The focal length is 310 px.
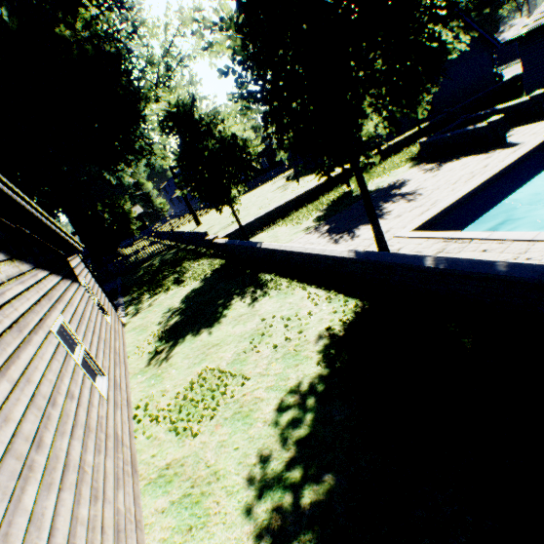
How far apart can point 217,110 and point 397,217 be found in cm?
908

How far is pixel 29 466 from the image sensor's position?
2.62m

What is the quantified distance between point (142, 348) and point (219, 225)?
772 inches

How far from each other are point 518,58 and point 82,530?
78685 mm

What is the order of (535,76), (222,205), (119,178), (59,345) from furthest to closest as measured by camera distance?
(119,178) → (535,76) → (222,205) → (59,345)

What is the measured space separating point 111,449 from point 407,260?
5813 mm

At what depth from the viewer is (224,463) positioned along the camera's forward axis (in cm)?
440

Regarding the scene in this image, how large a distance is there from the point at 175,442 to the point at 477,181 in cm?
1132

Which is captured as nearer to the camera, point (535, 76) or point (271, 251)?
point (271, 251)

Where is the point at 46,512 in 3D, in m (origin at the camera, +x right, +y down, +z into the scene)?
(-1.91, 2.03, 2.49)

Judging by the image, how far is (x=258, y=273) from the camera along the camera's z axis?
11328 millimetres

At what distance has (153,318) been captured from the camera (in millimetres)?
11850

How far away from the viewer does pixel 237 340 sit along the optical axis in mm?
7527

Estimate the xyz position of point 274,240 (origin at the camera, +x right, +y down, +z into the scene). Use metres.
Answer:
(0.08, -1.49, 14.86)

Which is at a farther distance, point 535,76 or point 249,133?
point 535,76

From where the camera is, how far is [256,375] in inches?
234

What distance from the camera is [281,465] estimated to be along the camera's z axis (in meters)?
4.02

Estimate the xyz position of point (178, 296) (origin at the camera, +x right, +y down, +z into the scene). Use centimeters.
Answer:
(-398, 107, 1305)

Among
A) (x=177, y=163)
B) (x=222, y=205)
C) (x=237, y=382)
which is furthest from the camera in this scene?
(x=222, y=205)

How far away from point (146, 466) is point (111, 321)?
21.8 feet

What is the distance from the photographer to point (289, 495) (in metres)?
3.63

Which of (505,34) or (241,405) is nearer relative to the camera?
(241,405)

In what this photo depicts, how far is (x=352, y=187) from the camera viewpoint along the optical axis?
1819 cm
